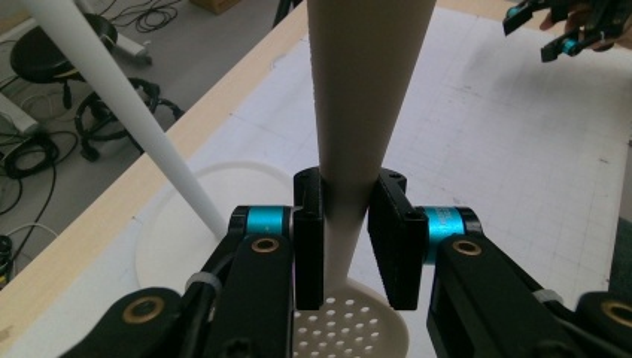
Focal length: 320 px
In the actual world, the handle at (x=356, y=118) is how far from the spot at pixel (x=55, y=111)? distance from the handle at (x=356, y=118) to the spot at pixel (x=55, y=111) is roughly 1888mm
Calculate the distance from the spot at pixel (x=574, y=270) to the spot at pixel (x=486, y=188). The Euclidean distance from the spot at pixel (x=574, y=270) to the spot at pixel (x=486, y=188) measures 121mm.
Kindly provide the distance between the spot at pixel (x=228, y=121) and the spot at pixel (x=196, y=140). Taking depth into account, the spot at pixel (x=228, y=121) and the spot at pixel (x=196, y=140) are 57mm apart.
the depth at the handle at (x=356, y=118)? Along the camera's viewing axis, the handle at (x=356, y=118) is 73mm out.
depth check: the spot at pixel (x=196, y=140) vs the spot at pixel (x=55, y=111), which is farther Out of the spot at pixel (x=196, y=140) and the spot at pixel (x=55, y=111), the one further from the camera is the spot at pixel (x=55, y=111).
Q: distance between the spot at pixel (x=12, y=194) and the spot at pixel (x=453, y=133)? The segment joining the spot at pixel (x=12, y=194) and the spot at pixel (x=453, y=133) has a length of 1602mm.
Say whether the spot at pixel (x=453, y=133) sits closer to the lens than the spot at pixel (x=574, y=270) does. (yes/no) no
